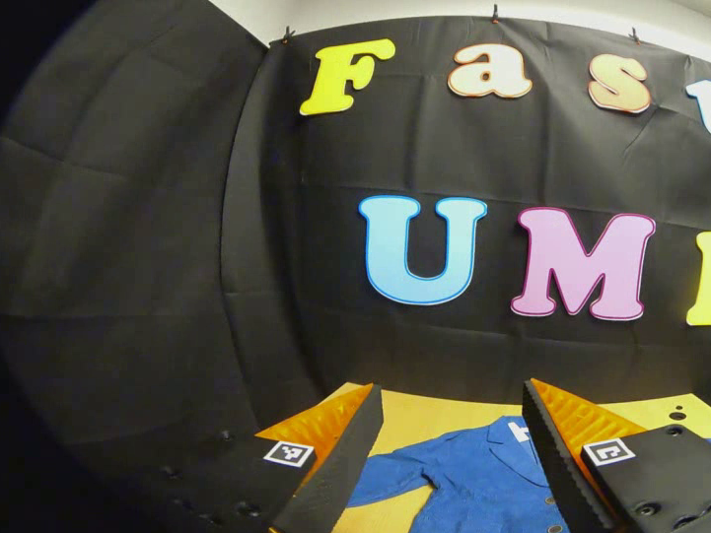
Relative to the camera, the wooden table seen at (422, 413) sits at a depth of 0.76 meters.
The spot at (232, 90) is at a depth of 0.86 meters.
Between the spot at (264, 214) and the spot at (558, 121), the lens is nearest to the spot at (558, 121).
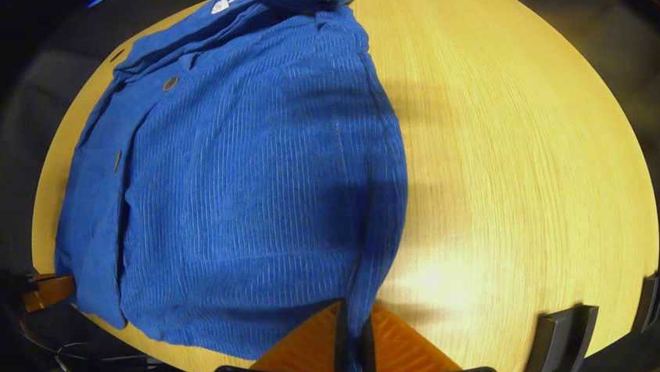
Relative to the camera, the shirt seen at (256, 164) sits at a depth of 0.15 meters.
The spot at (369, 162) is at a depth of 0.15 meters.
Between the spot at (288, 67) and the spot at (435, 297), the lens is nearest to the spot at (435, 297).
